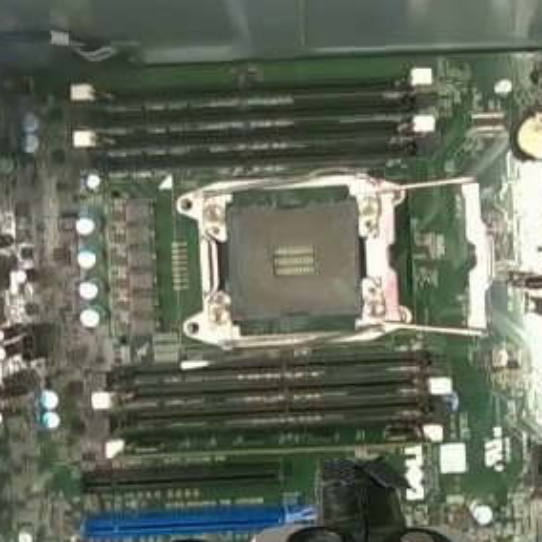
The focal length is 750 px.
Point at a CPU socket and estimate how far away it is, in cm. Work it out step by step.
Position in the image: (296, 262)
Opposite edges: (201, 267), (387, 255)
Span in the image = sqrt((387 - 201)^2 + (267 - 255)^2) = 186 px
True span ≈ 8.4 cm
Depth = focal length * true span / span in the image = 750 * 8.4 / 186 = 33.9 cm
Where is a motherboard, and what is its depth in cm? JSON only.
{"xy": [250, 273], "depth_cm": 34.0}
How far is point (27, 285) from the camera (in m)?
0.34
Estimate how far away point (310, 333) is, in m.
0.34
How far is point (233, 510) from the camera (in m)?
0.34
